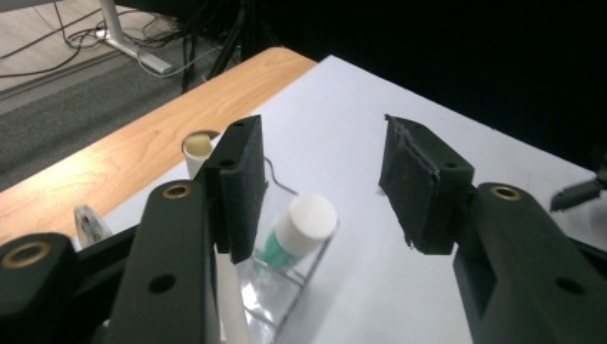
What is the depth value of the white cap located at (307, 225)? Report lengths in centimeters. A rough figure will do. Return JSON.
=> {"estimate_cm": 17}
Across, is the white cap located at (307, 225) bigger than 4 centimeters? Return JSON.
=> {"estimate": false}
